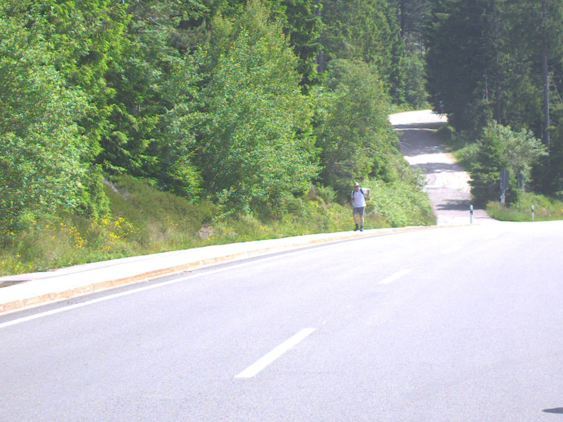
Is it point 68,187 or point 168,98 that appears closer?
point 68,187

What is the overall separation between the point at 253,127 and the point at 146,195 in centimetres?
739

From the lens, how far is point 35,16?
3146 cm

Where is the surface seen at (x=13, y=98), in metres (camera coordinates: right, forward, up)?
(-4.77, 26.25, 1.99)

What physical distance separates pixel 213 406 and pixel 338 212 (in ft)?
154

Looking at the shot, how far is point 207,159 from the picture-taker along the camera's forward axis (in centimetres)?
5017

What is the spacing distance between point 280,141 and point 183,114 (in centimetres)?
455

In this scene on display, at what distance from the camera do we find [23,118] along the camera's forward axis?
26233mm

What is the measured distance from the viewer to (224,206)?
1776 inches

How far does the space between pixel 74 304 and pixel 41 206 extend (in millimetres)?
10778

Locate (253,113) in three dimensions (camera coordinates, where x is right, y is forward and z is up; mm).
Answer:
(-871, 46411, 3042)

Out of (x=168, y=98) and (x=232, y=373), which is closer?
(x=232, y=373)

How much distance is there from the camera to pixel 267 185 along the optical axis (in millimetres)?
47500

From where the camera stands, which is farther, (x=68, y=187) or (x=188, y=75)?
(x=188, y=75)

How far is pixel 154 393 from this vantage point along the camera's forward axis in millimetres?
10832

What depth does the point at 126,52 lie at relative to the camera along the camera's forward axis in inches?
1660

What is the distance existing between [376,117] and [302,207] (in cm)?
1440

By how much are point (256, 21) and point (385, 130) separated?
50.5ft

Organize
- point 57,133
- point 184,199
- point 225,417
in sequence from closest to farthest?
point 225,417 < point 57,133 < point 184,199

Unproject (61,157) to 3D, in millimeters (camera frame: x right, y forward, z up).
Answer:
(-4071, 27394, 990)

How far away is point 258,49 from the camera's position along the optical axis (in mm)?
47111

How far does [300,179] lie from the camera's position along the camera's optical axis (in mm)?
50009

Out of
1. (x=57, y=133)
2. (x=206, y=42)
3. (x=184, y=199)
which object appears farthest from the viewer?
(x=206, y=42)
